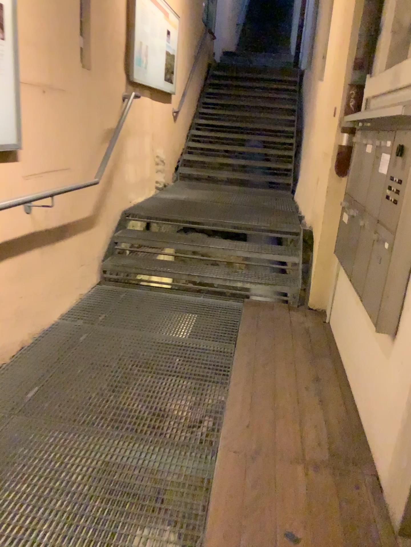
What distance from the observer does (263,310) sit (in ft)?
11.4

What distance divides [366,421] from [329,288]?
133 centimetres

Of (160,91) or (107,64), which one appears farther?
(160,91)

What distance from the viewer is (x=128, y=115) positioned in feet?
13.9

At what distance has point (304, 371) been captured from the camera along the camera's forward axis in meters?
2.62

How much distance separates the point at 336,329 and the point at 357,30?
6.40 ft

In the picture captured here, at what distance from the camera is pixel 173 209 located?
4348 mm

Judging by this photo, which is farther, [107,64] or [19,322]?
[107,64]

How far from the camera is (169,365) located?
2588 mm

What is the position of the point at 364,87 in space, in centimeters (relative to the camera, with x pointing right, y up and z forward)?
(94, 107, 268)

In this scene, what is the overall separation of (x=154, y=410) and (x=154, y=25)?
3918 millimetres

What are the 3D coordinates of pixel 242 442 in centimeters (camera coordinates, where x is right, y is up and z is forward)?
(16, -77, 199)

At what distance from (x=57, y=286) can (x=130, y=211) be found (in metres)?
1.41

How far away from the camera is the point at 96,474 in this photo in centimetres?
175

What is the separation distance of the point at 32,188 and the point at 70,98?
793 millimetres

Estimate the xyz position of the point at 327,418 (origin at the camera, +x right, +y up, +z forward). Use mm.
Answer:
(597, -736, 2201)

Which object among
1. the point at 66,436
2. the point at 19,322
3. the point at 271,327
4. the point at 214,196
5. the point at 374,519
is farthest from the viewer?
the point at 214,196

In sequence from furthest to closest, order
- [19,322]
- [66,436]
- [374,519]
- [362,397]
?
1. [19,322]
2. [362,397]
3. [66,436]
4. [374,519]

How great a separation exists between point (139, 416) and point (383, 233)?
4.48 feet

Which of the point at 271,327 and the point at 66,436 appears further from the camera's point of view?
the point at 271,327

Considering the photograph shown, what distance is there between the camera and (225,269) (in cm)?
378

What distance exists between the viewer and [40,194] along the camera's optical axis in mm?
2570

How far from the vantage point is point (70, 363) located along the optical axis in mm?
2506
